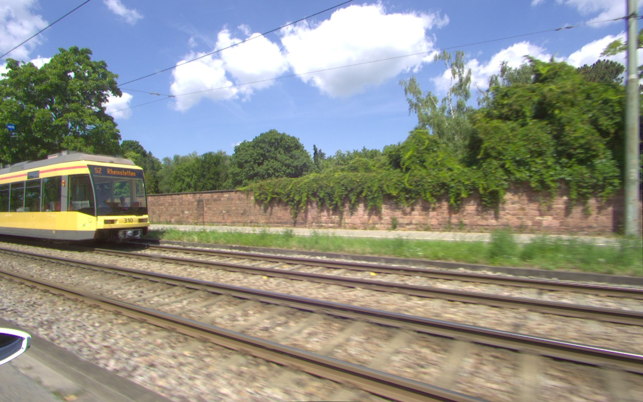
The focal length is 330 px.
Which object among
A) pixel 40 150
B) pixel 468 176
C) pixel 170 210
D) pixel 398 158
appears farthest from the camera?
pixel 40 150

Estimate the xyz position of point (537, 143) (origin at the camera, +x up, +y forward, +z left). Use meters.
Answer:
(2.17, 11.66, -7.63)

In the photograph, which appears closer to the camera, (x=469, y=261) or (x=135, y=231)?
(x=469, y=261)

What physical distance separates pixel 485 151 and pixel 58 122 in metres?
33.3

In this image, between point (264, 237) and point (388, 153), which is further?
point (388, 153)

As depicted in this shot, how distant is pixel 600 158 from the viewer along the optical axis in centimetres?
1083

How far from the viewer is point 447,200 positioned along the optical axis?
13510mm

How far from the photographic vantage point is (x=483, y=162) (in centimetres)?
1275

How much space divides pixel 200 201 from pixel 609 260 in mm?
19929

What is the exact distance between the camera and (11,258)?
414 inches

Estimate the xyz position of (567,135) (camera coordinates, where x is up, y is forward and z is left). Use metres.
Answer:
(2.36, 11.23, -8.38)

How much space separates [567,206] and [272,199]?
13037mm

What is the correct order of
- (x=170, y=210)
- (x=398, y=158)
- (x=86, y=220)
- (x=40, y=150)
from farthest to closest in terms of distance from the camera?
(x=40, y=150) > (x=170, y=210) > (x=398, y=158) > (x=86, y=220)

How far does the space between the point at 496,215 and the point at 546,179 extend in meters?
2.01

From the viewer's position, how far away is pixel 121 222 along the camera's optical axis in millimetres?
11449

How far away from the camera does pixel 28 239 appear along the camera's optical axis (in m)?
15.1

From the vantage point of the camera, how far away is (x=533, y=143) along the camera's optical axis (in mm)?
11722

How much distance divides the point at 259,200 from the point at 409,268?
12.2 metres

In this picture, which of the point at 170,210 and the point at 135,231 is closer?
the point at 135,231

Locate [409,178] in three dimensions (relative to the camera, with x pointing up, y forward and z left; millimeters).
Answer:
(1179, 14032, -3726)

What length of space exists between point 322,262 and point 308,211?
8390 mm

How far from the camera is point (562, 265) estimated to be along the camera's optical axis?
22.0 ft

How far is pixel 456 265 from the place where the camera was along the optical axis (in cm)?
734
